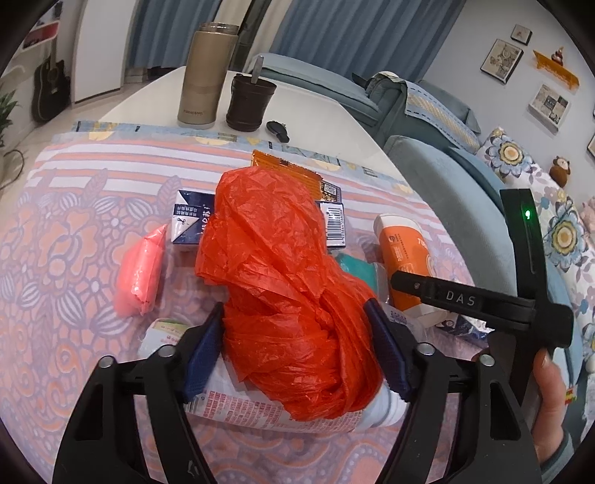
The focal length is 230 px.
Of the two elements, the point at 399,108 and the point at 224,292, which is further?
the point at 399,108

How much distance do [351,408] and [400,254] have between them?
0.161 m

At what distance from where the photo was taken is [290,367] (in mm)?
83

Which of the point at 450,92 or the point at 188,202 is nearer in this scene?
the point at 188,202

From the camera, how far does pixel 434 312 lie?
0.577 ft

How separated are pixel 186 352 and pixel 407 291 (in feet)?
0.574

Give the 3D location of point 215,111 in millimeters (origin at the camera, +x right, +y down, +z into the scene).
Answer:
(-139, -229, 321)

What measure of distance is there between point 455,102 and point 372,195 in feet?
5.870

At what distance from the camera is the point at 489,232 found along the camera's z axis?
53.7 cm

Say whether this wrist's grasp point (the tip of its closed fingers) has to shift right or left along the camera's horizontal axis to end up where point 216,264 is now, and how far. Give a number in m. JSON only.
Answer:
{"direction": "left", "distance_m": 0.037}

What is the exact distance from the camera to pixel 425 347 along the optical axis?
6.9 cm

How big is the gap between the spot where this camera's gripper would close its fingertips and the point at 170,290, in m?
0.099

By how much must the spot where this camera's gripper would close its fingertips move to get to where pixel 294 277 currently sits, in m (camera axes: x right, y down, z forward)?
(-0.001, -0.021, -0.033)

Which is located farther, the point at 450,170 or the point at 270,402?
the point at 450,170

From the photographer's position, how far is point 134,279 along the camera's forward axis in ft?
0.370

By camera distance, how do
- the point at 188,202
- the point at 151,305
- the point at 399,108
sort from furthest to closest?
the point at 399,108, the point at 188,202, the point at 151,305

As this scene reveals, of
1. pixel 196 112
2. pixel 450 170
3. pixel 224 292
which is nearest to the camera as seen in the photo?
pixel 224 292

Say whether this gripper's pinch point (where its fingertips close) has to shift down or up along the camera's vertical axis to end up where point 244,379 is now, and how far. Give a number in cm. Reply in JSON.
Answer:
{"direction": "down", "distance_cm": 2.7}

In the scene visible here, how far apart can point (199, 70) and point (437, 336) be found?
1.584 feet

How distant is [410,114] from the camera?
84.2 centimetres

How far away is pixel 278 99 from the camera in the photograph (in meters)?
0.568

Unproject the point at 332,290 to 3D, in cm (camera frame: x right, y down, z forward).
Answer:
(1.6, 2.0, 10.2)

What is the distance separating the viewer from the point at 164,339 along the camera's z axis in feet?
0.296

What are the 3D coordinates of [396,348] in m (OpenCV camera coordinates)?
(0.037, 0.038, 0.074)

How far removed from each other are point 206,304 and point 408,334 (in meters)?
0.137

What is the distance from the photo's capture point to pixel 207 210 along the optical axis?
0.479 feet

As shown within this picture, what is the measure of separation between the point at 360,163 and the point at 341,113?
41.3 cm
